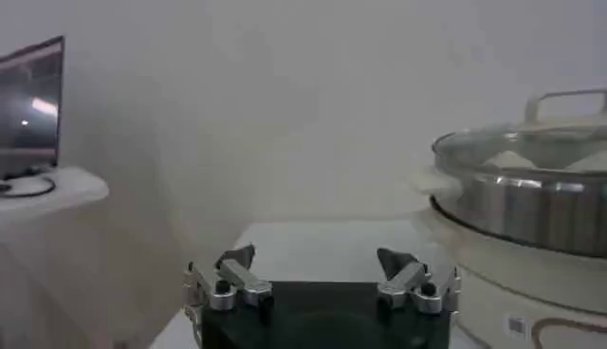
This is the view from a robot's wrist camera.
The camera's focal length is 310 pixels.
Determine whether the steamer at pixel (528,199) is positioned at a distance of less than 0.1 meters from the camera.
nope
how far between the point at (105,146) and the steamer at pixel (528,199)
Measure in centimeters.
That's roughly 95.1 centimeters.
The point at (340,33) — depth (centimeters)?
Looks like 67.8 centimeters.
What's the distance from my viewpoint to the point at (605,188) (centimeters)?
24.1 centimeters or so.
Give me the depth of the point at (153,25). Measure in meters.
I'd say 0.754 meters.
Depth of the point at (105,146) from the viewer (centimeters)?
Looks like 86.0 centimeters.
